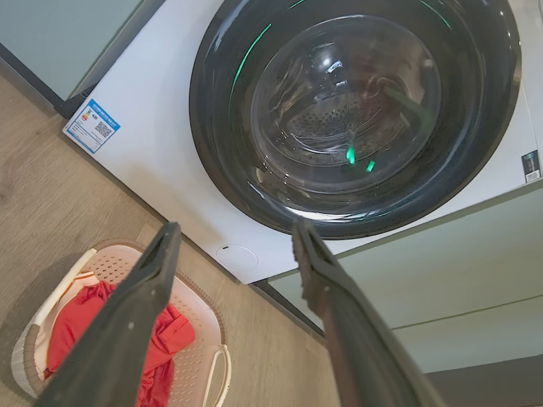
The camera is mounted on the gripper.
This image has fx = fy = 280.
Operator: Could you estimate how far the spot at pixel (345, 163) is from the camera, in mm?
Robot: 542
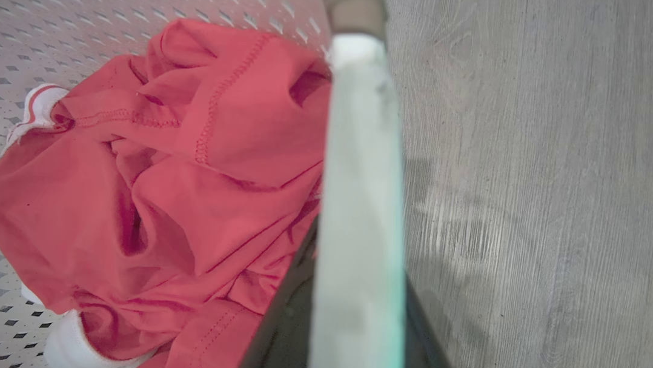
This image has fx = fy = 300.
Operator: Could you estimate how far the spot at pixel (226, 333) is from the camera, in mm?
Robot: 152
